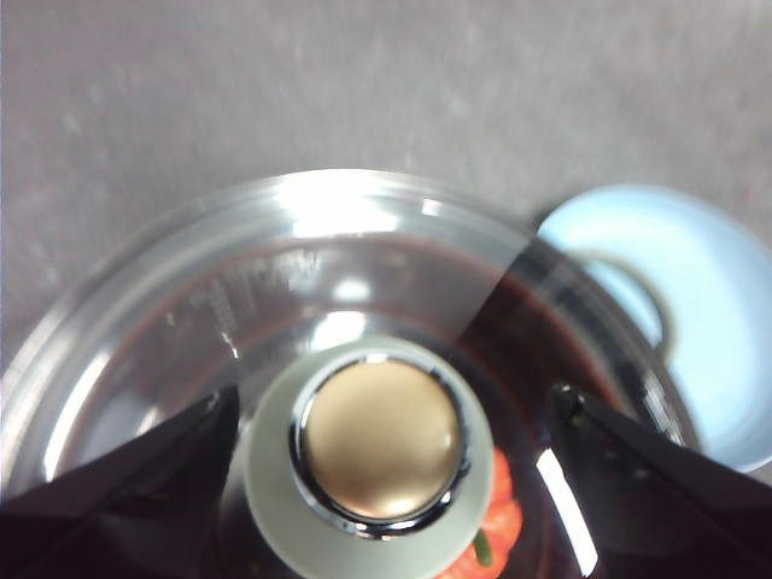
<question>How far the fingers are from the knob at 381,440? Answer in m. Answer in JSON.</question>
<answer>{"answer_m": 0.010}</answer>
